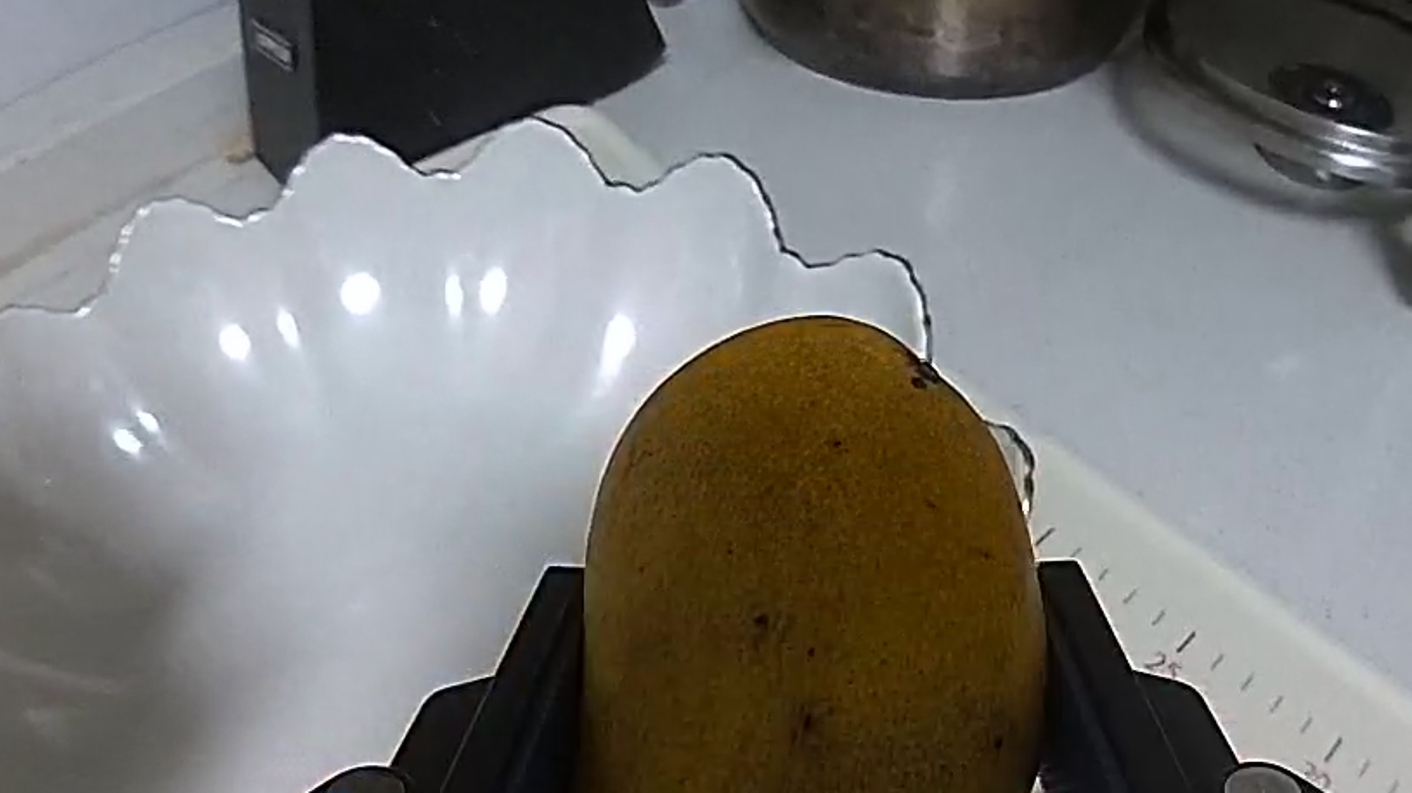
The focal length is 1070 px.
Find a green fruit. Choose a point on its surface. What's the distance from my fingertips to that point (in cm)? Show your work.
Where the fingertips would meet: pixel (818, 602), depth ≈ 12.9 cm
Green fruit: pixel (808, 582), depth ≈ 9.4 cm
Ahead = object depth − fingertip depth = 9.4 − 12.9 = -3.5 cm
Right of the fingertips ≈ -0.1 cm
Down from the fingertips ≈ -1.2 cm
Total distance = √(ahead² + right² + down²) = √((-3.5)² + (-0.1)² + (-1.2)²) = 3.7 cm
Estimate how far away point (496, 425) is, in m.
0.30
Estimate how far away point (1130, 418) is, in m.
0.32
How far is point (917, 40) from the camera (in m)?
0.44
